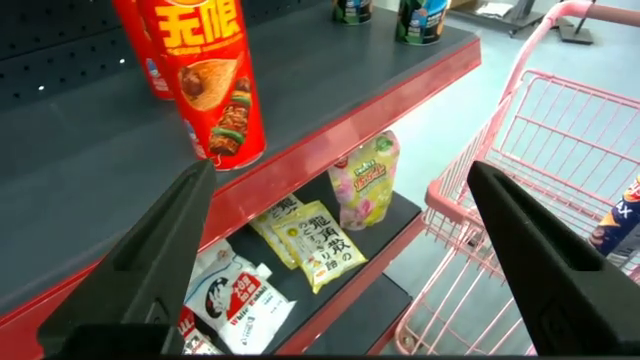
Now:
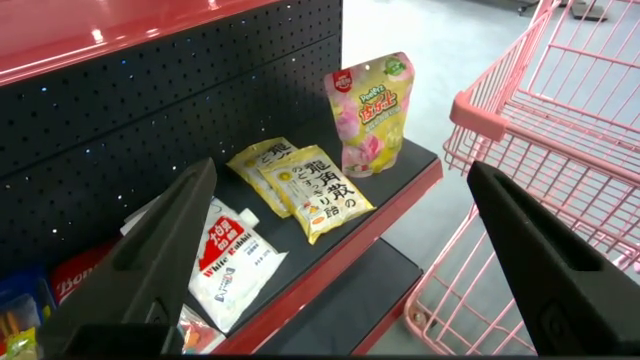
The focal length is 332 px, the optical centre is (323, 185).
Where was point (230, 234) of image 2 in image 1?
[250, 288]
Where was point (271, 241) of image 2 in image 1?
[282, 290]
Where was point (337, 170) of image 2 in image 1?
[336, 225]
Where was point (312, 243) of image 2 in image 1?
[316, 293]
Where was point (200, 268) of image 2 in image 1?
[227, 318]
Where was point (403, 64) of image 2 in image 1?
[390, 141]
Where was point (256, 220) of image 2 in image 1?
[269, 272]
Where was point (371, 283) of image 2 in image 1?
[366, 310]
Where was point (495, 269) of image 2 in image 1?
[477, 294]
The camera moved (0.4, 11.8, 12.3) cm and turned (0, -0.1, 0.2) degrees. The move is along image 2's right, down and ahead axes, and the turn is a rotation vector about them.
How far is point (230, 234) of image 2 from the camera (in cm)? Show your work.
Match in image 1: (250, 288)
Lens distortion: small
Corrected for the turn = (250, 288) rotated by (0, 0.1, -0.2) degrees = (251, 288)
Parallax in y = 288 - 234 = 54 px
Pixels from centre = 288 - 185 = 103 px
Depth = (focal length × move down - pixels from centre × move ahead) / parallax = (332 × 11.8 - 103 × 12.3) / 54 = (3917.6 - 1266.9) / 54 = 2650.7 / 54 = 49.1 cm
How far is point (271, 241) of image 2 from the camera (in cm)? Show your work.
Match in image 1: (282, 290)
Lens distortion: small
Corrected for the turn = (282, 290) rotated by (0, 0.1, -0.2) degrees = (283, 290)
Parallax in y = 290 - 241 = 49 px
Pixels from centre = 290 - 185 = 105 px
Depth = (focal length × move down - pixels from centre × move ahead) / parallax = (332 × 11.8 - 105 × 12.3) / 49 = (3917.6 - 1291.5) / 49 = 2626.1 / 49 = 53.6 cm
